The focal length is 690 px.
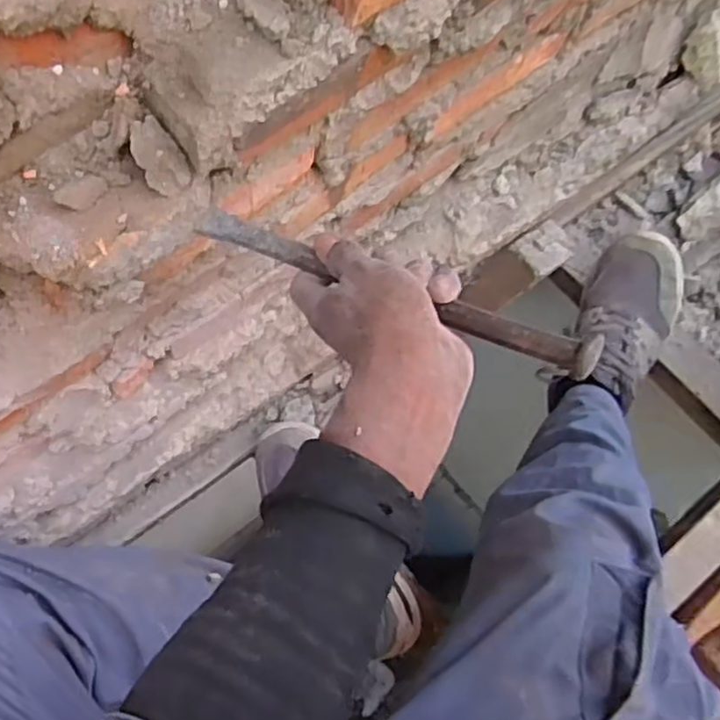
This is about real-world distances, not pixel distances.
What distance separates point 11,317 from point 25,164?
116 millimetres

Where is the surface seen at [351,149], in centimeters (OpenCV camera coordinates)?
(-1.6, -16.9, 58.3)

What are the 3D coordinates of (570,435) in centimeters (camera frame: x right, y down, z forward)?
(21.6, 8.6, 82.3)

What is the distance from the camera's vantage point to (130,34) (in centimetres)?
43.1

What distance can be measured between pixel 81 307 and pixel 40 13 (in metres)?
0.191

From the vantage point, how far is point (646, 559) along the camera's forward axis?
2.159 feet

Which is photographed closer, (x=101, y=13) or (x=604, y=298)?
(x=101, y=13)

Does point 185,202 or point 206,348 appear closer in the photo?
point 185,202

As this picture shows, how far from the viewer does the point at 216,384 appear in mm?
683

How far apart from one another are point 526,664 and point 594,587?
8.7 centimetres

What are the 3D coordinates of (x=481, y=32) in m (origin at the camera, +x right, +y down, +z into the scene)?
(0.082, -0.250, 0.578)

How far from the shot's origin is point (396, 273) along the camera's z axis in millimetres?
395

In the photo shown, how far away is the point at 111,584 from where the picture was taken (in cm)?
55.1

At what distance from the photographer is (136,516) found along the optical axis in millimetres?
760

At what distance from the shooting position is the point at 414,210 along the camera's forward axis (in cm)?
79.4

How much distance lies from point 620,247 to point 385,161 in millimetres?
413

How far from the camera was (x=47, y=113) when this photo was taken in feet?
1.366

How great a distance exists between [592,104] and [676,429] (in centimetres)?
44.2

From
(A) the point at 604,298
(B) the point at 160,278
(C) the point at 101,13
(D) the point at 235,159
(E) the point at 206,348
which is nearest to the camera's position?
(C) the point at 101,13

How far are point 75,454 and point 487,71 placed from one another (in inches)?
20.09

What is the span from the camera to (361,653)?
319mm

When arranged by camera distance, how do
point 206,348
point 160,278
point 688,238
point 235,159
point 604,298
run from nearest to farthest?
point 235,159, point 160,278, point 206,348, point 604,298, point 688,238

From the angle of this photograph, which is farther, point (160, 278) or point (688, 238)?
point (688, 238)
